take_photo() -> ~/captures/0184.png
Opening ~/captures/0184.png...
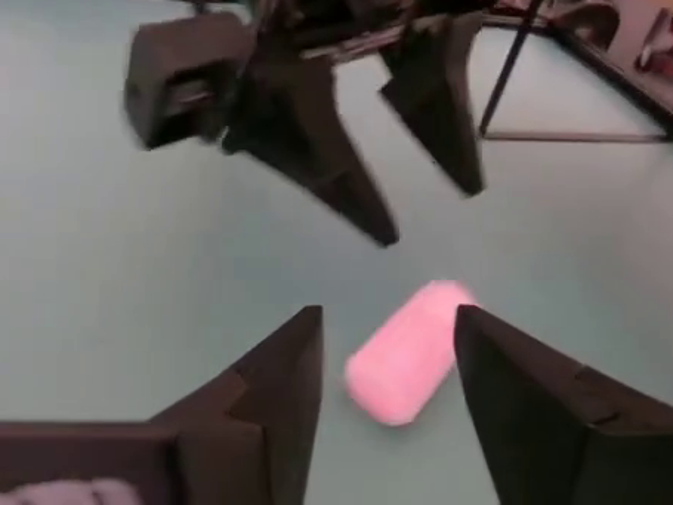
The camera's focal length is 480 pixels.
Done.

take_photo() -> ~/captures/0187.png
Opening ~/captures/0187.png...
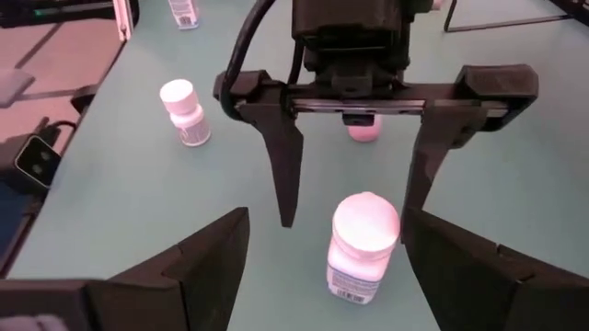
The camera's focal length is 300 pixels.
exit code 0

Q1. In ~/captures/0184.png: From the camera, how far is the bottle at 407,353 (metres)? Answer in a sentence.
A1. It's 0.186 metres away.

